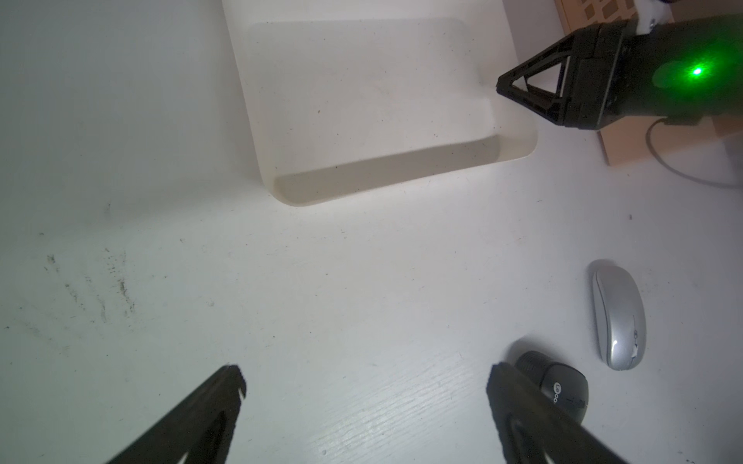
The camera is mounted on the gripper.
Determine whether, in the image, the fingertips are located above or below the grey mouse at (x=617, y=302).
below

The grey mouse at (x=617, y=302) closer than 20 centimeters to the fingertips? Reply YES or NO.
NO

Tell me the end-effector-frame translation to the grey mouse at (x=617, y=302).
28.9 centimeters right, 11.9 centimeters down and 17.0 centimeters forward

